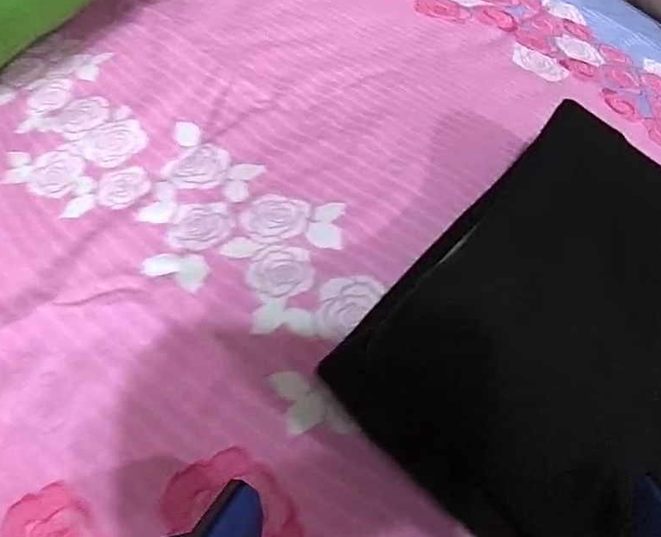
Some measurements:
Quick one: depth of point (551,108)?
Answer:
24.6 cm from the camera.
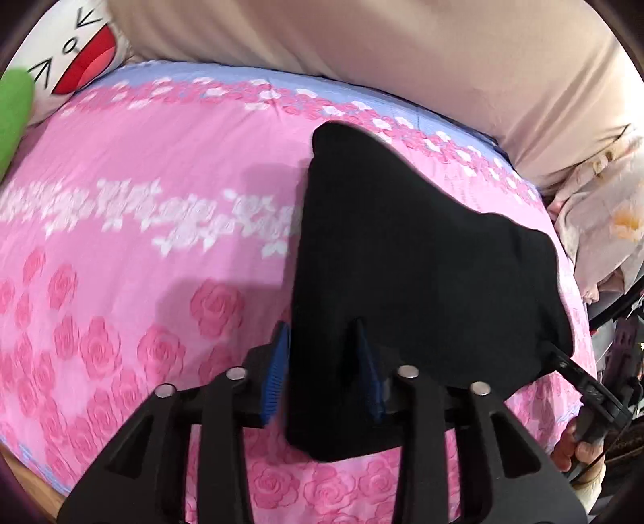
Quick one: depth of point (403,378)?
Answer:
7.2 cm from the camera.
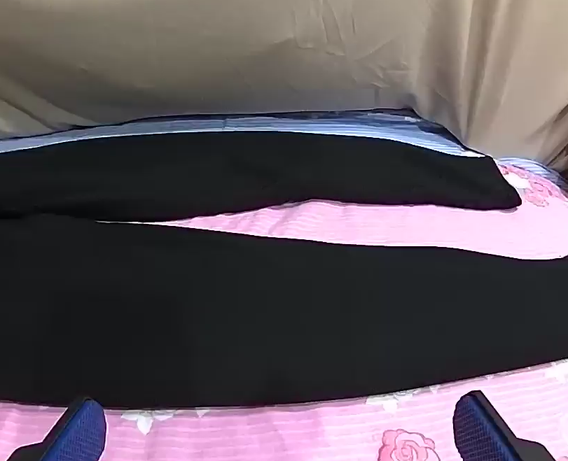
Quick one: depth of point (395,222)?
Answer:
41.4 cm from the camera.
